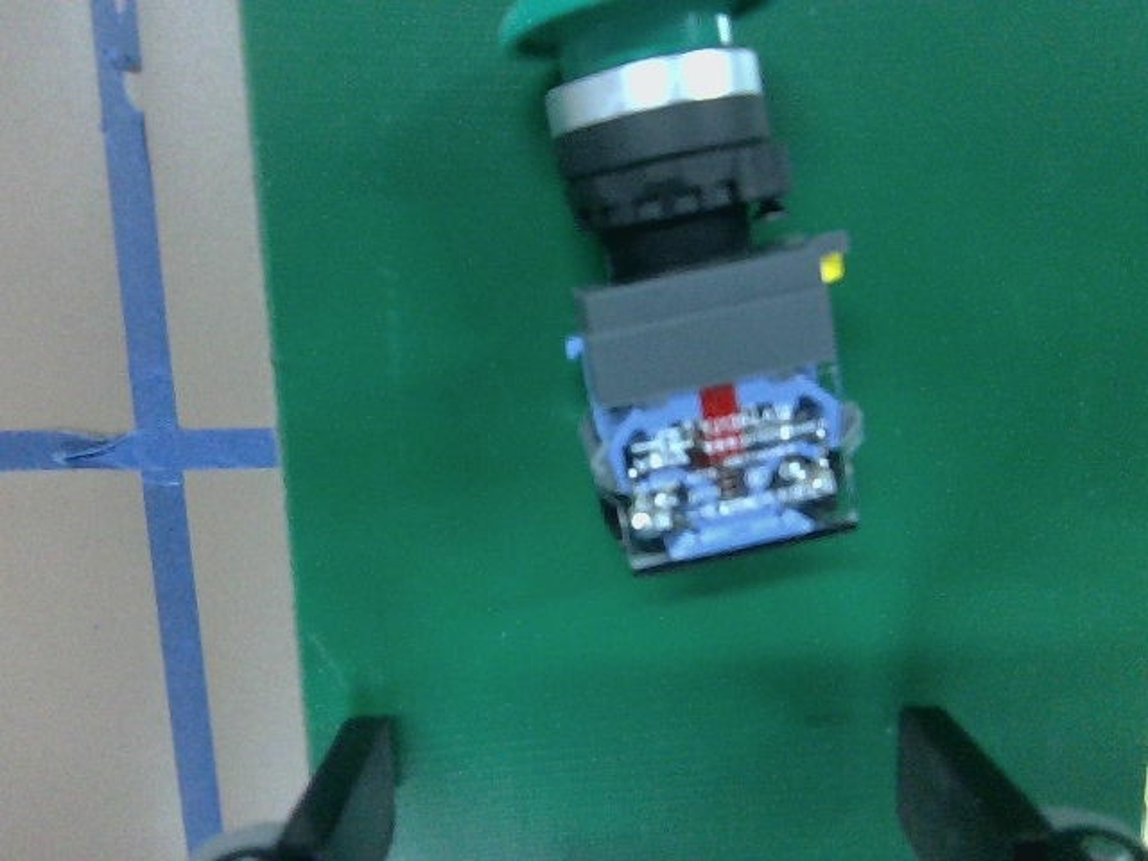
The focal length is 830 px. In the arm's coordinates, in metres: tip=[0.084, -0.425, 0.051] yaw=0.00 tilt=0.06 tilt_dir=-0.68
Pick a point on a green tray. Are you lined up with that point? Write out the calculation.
Green tray: at (592, 713)
Spot straight below the gripper: (640, 737)
Gap right in the image ≈ -0.010 m
Gap up in the image ≈ 0.011 m
Image right, in the arm's axes = (cos(yaw), sin(yaw)) = (cos(0.00), sin(0.00)) = (1.000, 0.000)
Image up, in the arm's axes = (-sin(yaw), cos(yaw)) = (0.000, 1.000)
Move = gap right × image right + gap up × image up = -0.010 × (1.000, 0.000) + 0.011 × (0.000, 1.000) = (-0.010, 0.011) m
Goal = tip + move = (0.084, -0.425) + (-0.010, 0.011) = (0.074, -0.414) m
Length of the move = √((-0.010)² + 0.011²) = 0.015 m
Lined up (within 0.02 m)? 0.015 < 0.02, so yes
